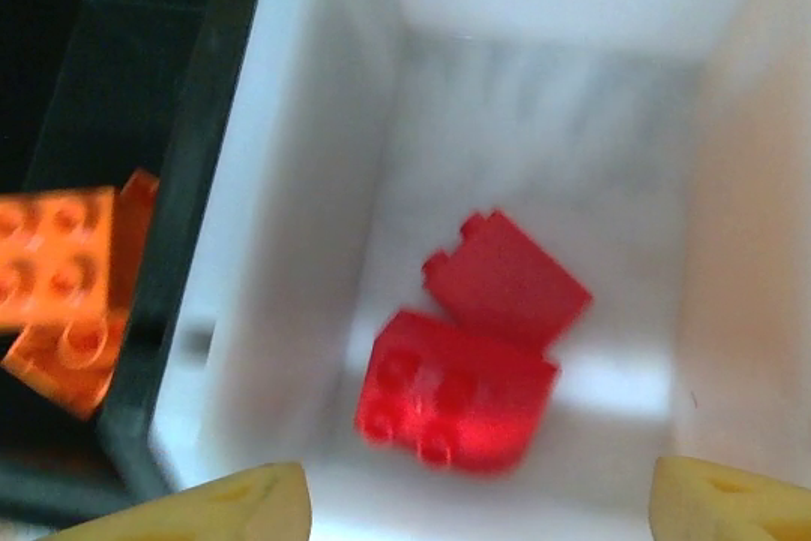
> Compared to the white plastic bin @ (624, 75), is the small red plastic brick @ (454, 395) more to the left or to the right in this photo?
Options: left | right
left
> fingertips past the white plastic bin @ (624, 75) after moving the gripper 9.3 cm forward?
Options: No | Yes
No
> In the image, going from the white plastic bin @ (624, 75) to the small red plastic brick @ (454, 395), is the direction up or down?
Options: up | down
down
> Is 2.4 cm forward too short, in the sense that the gripper's fingertips would stop short of the small red plastic brick @ (454, 395)?
Options: Yes | No
Yes
